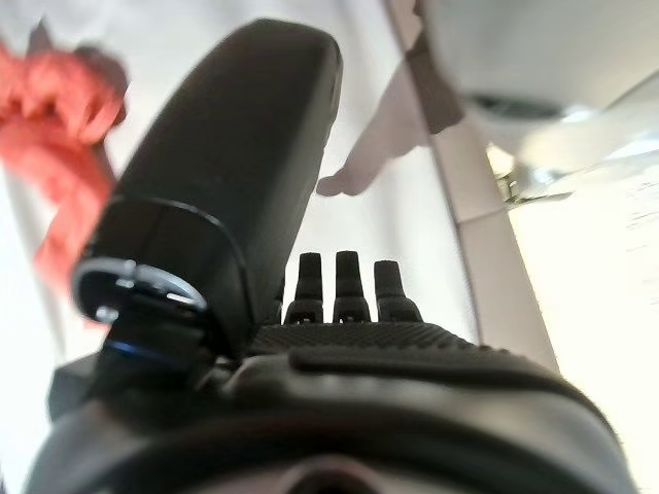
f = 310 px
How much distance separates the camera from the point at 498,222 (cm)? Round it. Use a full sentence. The z-distance from the camera to the point at 498,222 is 41 cm.
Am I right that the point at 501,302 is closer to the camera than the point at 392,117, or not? no
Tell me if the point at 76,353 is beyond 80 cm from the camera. no
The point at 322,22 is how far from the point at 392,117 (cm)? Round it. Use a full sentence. Measured point to point, the point at 392,117 and the point at 322,22 are 12 cm apart.
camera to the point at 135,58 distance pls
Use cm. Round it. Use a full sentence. The distance from the camera to the point at 135,58 is 33 cm.
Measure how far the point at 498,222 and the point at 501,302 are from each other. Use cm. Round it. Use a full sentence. The Euclidean distance from the point at 498,222 to the point at 501,302 measures 10 cm.
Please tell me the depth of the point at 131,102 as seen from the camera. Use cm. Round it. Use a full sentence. The depth of the point at 131,102 is 33 cm.
